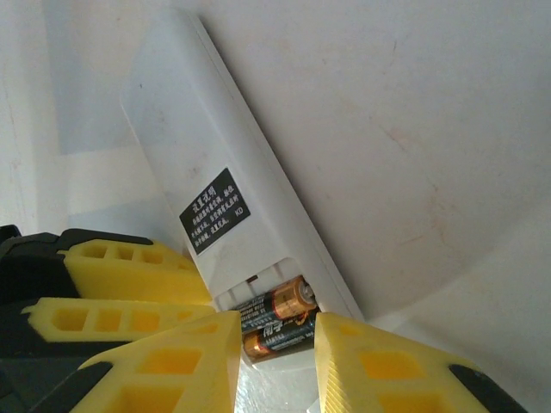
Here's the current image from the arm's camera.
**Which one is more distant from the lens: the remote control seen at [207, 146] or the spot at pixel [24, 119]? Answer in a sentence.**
Of the remote control seen at [207, 146] and the spot at pixel [24, 119], the one with the larger depth is the spot at pixel [24, 119].

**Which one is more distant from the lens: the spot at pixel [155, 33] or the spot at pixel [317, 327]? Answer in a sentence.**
Of the spot at pixel [155, 33] and the spot at pixel [317, 327], the one with the larger depth is the spot at pixel [155, 33].

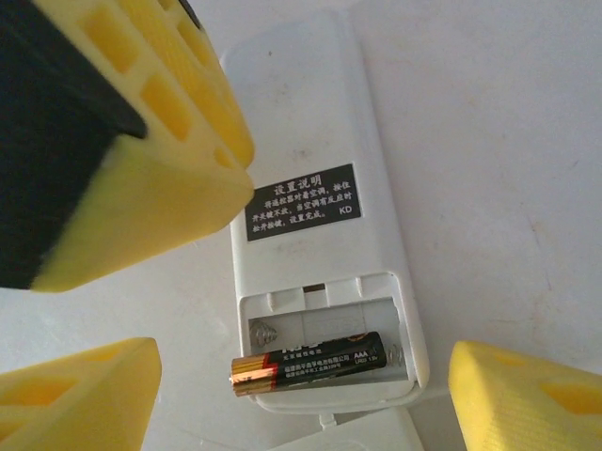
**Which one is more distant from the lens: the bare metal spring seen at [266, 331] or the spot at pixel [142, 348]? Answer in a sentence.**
Of the bare metal spring seen at [266, 331] and the spot at pixel [142, 348], the one with the larger depth is the bare metal spring seen at [266, 331].

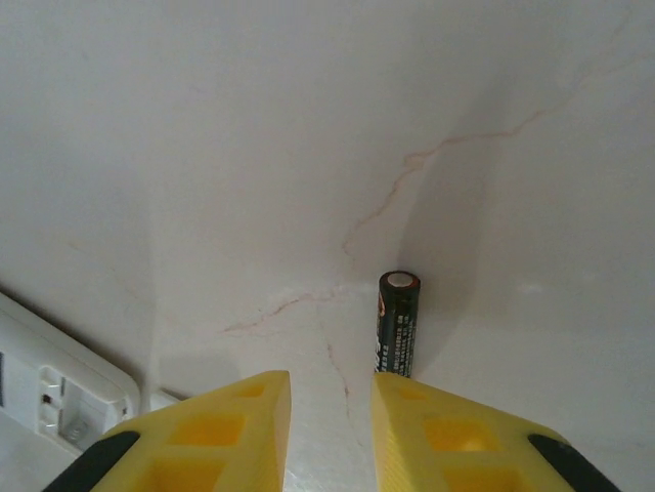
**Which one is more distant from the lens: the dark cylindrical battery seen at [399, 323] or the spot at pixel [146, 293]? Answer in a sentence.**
Of the dark cylindrical battery seen at [399, 323] and the spot at pixel [146, 293], the one with the larger depth is the spot at pixel [146, 293].

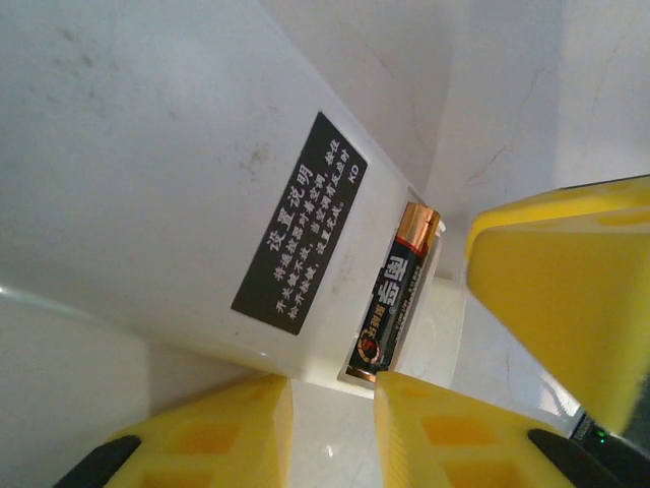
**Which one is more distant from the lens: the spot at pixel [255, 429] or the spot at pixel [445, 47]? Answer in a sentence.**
Of the spot at pixel [255, 429] and the spot at pixel [445, 47], the one with the larger depth is the spot at pixel [445, 47].

